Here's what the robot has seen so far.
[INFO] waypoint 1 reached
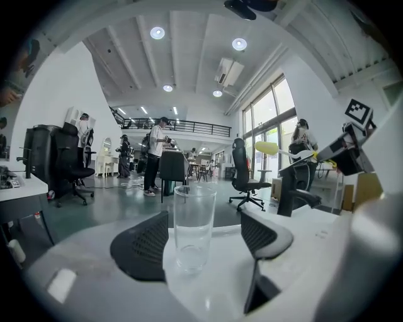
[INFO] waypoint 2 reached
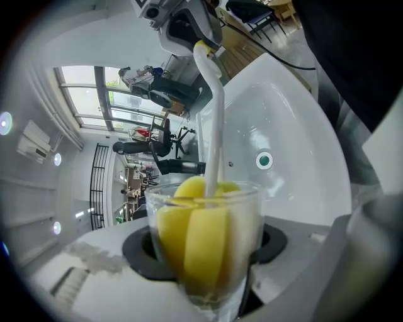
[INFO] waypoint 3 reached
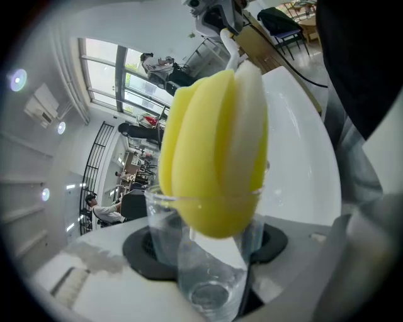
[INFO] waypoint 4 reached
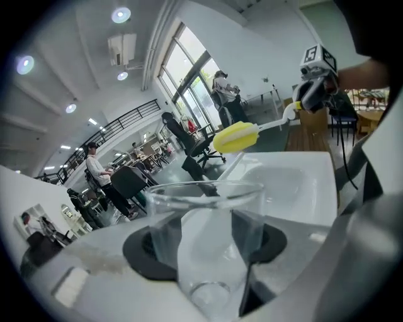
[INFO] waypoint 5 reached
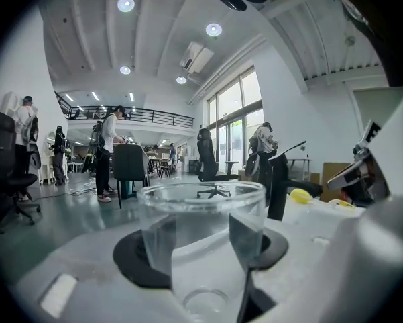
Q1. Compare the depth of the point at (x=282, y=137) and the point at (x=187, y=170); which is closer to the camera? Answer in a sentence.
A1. That would be the point at (x=282, y=137).

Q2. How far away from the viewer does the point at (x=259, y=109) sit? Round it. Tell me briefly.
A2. About 2.8 metres.

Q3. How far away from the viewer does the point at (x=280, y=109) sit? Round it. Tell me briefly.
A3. 2.1 metres from the camera.

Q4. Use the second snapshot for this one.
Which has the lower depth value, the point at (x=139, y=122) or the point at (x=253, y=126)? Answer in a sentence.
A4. I'd say the point at (x=253, y=126).

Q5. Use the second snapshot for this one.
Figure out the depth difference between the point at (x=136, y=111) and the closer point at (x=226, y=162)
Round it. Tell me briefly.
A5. Roughly 2.5 metres.

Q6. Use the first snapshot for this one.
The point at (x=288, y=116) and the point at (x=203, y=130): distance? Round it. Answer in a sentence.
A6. They're about 4.7 metres apart.

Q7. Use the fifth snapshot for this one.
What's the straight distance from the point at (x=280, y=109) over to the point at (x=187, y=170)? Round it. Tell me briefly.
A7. Around 5.2 metres.

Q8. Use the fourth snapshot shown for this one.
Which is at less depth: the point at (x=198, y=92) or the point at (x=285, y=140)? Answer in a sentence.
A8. The point at (x=285, y=140) is closer.

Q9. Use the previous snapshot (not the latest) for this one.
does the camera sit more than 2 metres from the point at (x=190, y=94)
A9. yes

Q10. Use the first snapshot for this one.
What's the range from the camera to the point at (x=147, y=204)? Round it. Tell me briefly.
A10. 1.2 metres, roughly.

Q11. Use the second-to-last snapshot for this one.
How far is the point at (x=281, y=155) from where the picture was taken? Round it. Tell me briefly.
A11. Approximately 0.3 metres.

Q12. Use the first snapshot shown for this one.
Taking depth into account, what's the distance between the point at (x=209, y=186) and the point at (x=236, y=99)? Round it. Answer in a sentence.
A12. The distance is about 4.9 metres.

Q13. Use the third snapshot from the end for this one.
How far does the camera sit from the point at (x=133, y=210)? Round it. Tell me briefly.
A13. 1.0 metres, roughly.

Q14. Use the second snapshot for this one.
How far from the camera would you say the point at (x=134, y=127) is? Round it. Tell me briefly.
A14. 3.5 metres or so.

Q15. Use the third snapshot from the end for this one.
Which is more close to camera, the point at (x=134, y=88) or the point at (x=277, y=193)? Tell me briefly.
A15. Should be the point at (x=277, y=193).

